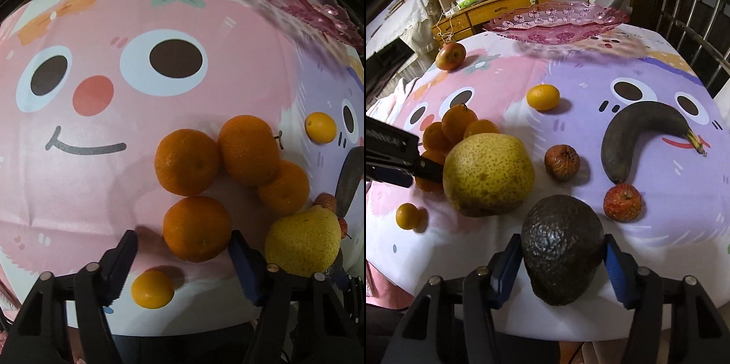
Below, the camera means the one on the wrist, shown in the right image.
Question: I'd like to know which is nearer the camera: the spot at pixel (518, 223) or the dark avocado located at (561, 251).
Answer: the dark avocado located at (561, 251)

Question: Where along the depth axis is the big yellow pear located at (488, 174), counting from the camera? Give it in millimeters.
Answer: approximately 101 millimeters

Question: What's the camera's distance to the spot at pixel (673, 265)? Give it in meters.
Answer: approximately 0.115 meters

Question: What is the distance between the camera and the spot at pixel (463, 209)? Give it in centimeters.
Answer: approximately 10.9 centimeters

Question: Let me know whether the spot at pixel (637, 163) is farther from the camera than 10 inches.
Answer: no

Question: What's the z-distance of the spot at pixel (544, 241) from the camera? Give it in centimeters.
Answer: approximately 9.2 centimeters

